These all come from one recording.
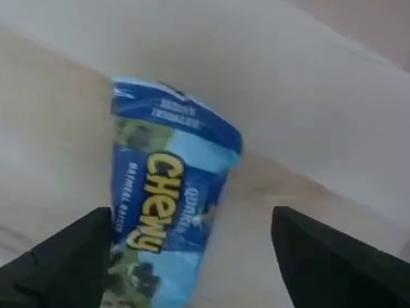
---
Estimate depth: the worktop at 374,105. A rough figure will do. 126 mm
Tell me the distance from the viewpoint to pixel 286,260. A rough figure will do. 98 mm
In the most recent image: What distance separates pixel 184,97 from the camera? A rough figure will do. 98 mm
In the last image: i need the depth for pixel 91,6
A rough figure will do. 101 mm
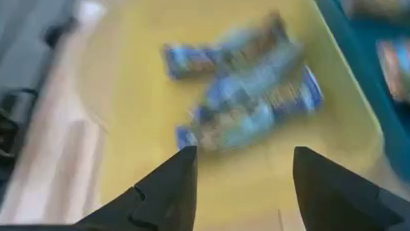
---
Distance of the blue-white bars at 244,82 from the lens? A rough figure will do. 300 mm
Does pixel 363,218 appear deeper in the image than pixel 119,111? no
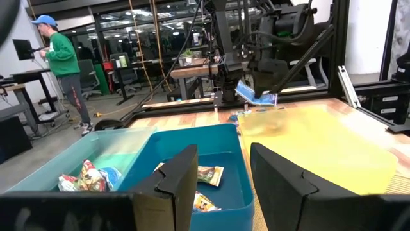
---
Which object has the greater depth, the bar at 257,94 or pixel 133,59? pixel 133,59
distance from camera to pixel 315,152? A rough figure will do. 425 mm
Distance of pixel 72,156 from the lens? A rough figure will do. 467 mm
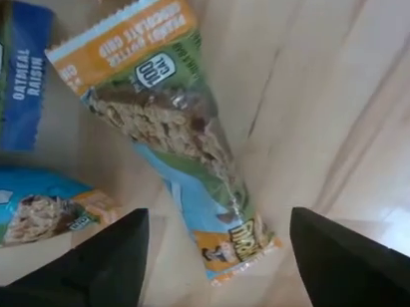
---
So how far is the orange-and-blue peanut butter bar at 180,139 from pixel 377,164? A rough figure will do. 106 mm
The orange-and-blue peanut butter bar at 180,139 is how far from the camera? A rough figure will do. 111 mm
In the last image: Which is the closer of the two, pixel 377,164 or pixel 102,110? pixel 102,110
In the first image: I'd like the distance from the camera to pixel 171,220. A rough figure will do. 100 mm
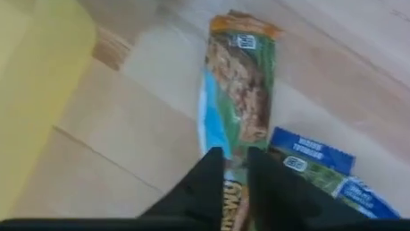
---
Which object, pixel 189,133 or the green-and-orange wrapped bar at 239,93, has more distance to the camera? pixel 189,133
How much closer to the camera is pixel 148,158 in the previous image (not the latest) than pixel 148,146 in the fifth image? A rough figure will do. 47 mm
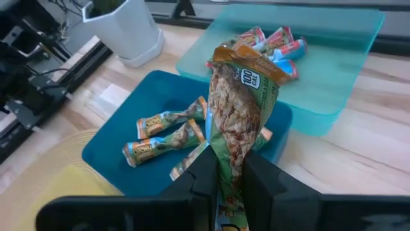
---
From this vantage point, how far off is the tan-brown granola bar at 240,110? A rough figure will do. 88 mm
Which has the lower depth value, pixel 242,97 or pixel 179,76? pixel 242,97
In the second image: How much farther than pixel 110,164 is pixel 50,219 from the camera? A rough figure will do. 75 mm
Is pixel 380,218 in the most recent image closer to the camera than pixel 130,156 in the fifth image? yes
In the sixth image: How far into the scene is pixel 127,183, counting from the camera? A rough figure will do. 334 mm
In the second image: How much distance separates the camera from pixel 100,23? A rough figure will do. 488 mm
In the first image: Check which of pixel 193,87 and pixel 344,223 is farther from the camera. pixel 344,223
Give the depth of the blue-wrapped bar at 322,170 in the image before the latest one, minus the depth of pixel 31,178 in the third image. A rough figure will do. -229 mm
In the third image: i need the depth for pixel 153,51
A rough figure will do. 4311 mm
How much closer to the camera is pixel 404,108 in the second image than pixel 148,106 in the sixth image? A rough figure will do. 120 mm
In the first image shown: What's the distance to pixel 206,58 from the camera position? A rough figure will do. 111 mm
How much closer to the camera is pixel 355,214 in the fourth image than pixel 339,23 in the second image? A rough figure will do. 77 mm
